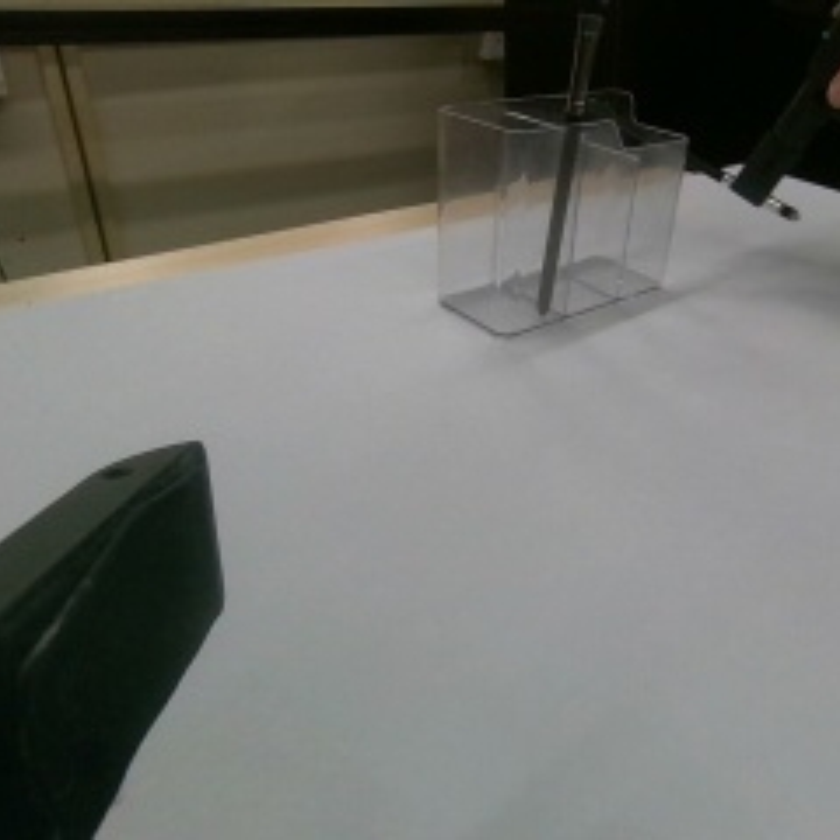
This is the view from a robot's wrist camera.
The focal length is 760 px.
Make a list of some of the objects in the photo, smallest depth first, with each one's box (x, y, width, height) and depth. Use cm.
- clear plastic container: [438, 91, 248, 245]; 36.3 cm
- white power outlet: [480, 32, 24, 31]; 174.2 cm

